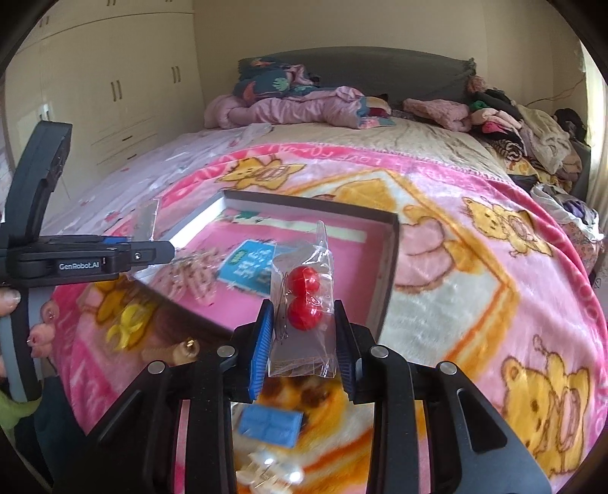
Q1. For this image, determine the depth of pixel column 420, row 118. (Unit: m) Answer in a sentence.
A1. The estimated depth of pixel column 420, row 118 from the camera is 1.289 metres.

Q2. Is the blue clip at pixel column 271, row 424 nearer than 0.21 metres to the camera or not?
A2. yes

